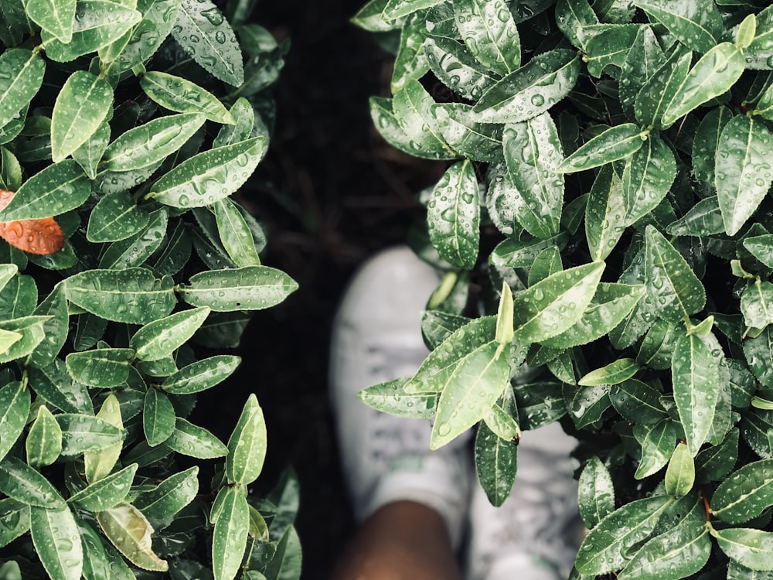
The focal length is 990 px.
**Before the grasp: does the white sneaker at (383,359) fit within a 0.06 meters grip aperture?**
no

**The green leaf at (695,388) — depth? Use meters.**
Depth: 0.449 meters.

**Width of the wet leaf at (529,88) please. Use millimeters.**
Roughly 23 millimeters.

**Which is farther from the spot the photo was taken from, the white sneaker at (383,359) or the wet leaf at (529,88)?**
The white sneaker is the farther one.

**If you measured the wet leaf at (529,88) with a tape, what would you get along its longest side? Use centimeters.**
I'd guess 5.6 centimeters.

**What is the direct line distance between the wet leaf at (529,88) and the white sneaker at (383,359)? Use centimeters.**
Close to 42.3 centimeters.

